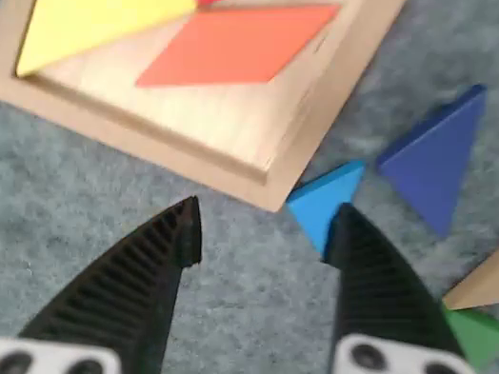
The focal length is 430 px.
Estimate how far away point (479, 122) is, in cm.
16.9
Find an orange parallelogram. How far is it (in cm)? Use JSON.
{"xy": [233, 44], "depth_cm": 15.7}
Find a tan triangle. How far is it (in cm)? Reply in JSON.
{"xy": [495, 274], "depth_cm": 18.9}
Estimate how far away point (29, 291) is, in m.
0.21
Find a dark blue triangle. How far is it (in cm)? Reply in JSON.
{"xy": [438, 156], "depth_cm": 16.8}
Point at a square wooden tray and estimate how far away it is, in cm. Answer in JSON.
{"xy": [238, 160], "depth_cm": 17.4}
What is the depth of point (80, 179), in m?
0.18
